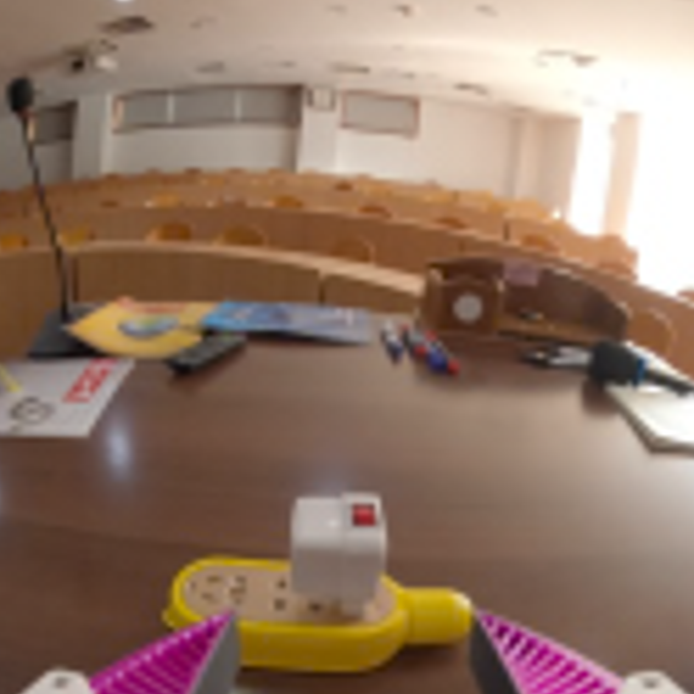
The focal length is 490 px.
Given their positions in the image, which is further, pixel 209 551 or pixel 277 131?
pixel 277 131

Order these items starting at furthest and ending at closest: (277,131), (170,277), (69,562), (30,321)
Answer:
(277,131) > (30,321) > (170,277) > (69,562)

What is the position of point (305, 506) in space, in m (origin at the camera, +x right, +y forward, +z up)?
(-0.022, 0.242, -0.081)

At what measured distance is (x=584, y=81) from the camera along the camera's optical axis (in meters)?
3.92

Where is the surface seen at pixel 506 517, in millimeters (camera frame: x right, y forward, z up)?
(140, 392, -145)

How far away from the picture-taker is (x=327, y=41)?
403.9 centimetres

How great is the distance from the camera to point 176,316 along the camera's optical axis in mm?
827

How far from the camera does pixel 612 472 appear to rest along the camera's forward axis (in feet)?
1.56

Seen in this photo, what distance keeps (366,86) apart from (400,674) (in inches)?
293.03

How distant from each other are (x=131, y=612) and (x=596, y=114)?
23.511ft

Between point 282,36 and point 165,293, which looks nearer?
point 165,293

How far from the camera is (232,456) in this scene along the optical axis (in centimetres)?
45.1

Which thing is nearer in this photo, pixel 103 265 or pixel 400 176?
pixel 103 265

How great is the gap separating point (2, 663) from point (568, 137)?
7.75 metres

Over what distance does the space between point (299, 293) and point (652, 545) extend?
2001 millimetres

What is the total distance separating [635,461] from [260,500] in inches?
17.13

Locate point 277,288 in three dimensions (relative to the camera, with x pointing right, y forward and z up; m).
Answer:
(-0.329, 2.302, 0.286)

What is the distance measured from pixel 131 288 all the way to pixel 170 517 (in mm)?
2536

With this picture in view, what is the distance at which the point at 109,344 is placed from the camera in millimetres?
669

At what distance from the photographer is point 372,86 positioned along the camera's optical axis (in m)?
6.44

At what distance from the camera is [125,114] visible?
6.73m

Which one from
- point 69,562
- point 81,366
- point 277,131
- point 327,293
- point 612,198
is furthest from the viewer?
point 277,131

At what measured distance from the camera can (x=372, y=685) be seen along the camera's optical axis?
9.06 inches
